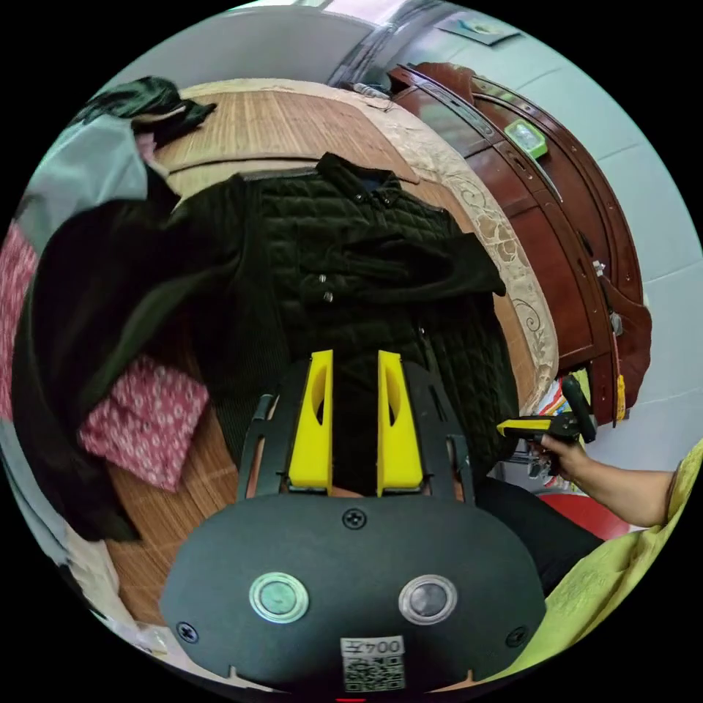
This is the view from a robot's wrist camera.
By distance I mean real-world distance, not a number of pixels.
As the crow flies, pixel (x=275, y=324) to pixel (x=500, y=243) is 69.0 cm.
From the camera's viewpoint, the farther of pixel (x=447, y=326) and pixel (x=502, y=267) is pixel (x=502, y=267).
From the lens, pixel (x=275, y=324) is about 20.3 cm away.
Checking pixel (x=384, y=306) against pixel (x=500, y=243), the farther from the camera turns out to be pixel (x=500, y=243).
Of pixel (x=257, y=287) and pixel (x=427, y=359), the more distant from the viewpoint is pixel (x=427, y=359).
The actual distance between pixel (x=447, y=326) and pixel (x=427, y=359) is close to 8.1 cm.
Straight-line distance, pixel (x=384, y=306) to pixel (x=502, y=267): 51.3 cm.
